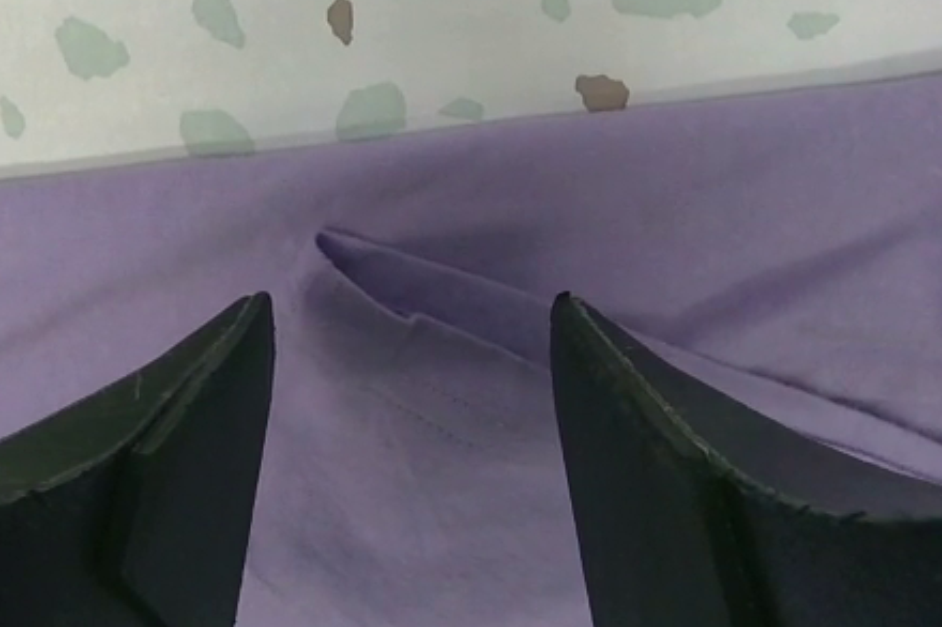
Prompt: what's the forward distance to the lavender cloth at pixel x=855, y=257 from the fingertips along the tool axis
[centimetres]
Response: I'd say 1.7 cm.

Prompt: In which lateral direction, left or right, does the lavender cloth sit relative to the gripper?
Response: It's right for the lavender cloth.

